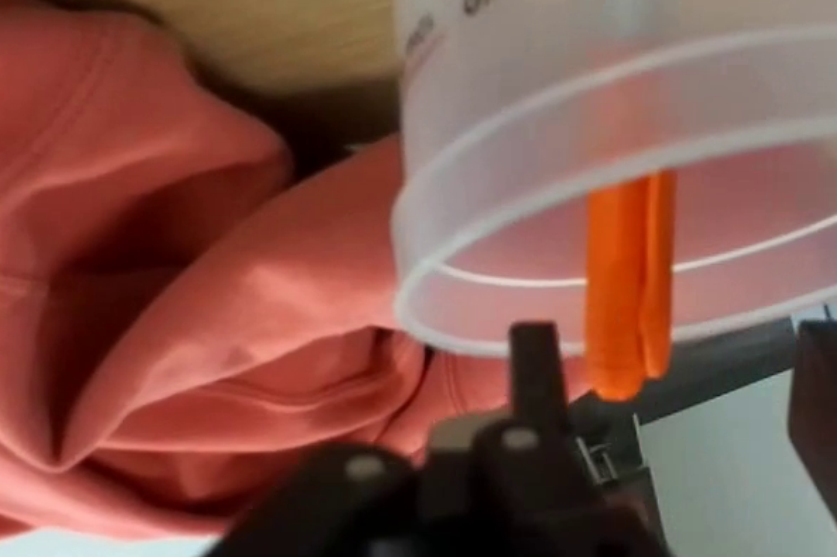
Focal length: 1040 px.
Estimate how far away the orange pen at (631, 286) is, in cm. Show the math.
Actual size ≈ 1.3 cm
Edges: (586, 285), (671, 287)
Size in the image = √((671 − 586)² + (287 − 285)²) = 85 px
Depth = focal length × actual size ÷ size in the image = 1040 × 1.3 ÷ 85 = 15.9 cm
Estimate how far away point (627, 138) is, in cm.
12.2
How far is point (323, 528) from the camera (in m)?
0.108
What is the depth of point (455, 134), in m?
0.135
